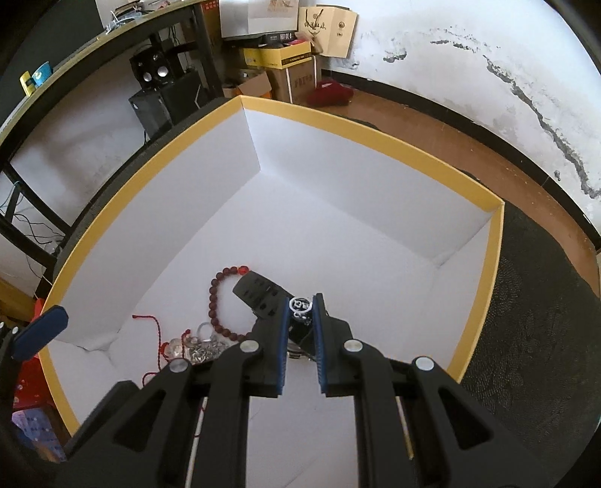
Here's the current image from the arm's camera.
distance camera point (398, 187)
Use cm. 15.6
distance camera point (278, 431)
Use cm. 14.0
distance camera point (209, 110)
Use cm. 37.7
